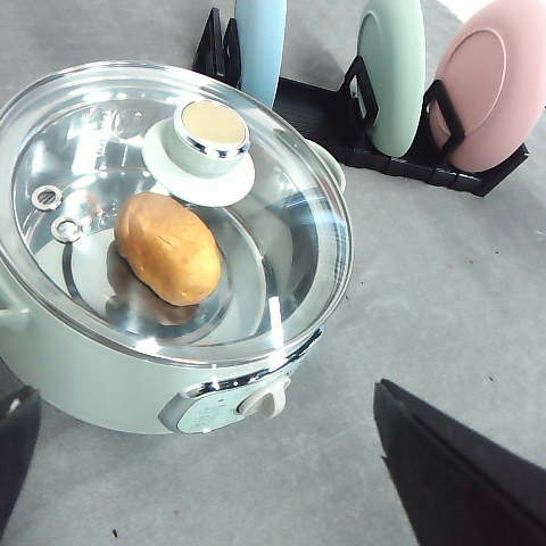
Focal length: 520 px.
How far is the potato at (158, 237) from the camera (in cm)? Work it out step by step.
Real span ≈ 9.0 cm
Opposite edges: (124, 203), (212, 291)
Span in the image = √((212 - 124)² + (291 - 203)²) = 124 px
Depth = focal length × real span / span in the image = 520 × 9.0 / 124 = 37.7 cm
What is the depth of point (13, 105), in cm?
32.2
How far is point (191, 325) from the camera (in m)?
0.408
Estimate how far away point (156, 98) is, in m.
0.395
